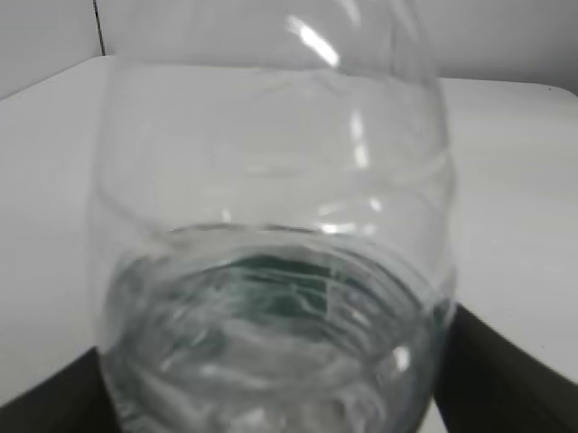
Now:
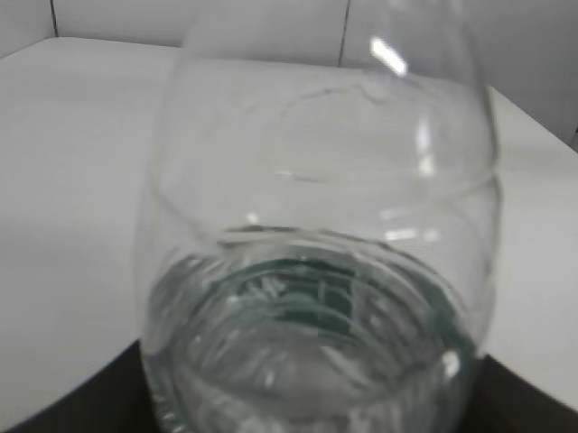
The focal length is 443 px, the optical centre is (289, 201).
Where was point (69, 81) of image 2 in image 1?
[103, 103]
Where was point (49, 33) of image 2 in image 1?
[96, 52]
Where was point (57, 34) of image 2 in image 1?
[104, 53]
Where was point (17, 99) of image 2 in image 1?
[46, 125]
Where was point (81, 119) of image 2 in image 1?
[105, 146]
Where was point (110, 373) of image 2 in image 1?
on the gripper
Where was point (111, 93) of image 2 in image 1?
[142, 115]
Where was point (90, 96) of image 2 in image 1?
[120, 120]
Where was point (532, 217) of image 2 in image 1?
out of view
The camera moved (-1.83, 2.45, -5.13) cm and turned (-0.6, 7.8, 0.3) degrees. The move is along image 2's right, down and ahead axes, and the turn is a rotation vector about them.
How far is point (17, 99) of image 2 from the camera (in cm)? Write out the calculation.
Same point in image 1: (46, 125)
Lens distortion: small
Corrected for the turn = (46, 125) rotated by (0.6, -7.8, -0.3) degrees = (-40, 115)
Shift in x = -40 - 17 = -57 px
Pixels from centre = -40 - 289 = -329 px
Depth = (focal length * move right - pixels from centre * move ahead) / shift = (443 * (-1.83) - (-329) * (-5.13)) / (-57) = (-810.69 - 1687.77) / (-57) = -2498.46 / (-57) = 43.8 cm
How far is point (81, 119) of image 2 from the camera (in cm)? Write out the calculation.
Same point in image 1: (105, 146)
Lens distortion: small
Corrected for the turn = (105, 146) rotated by (0.6, -7.8, -0.3) degrees = (29, 138)
Shift in x = 29 - 81 = -52 px
Pixels from centre = 29 - 289 = -260 px
Depth = (focal length * move right - pixels from centre * move ahead) / shift = (443 * (-1.83) - (-260) * (-5.13)) / (-52) = (-810.69 - 1333.8) / (-52) = -2144.49 / (-52) = 41.2 cm
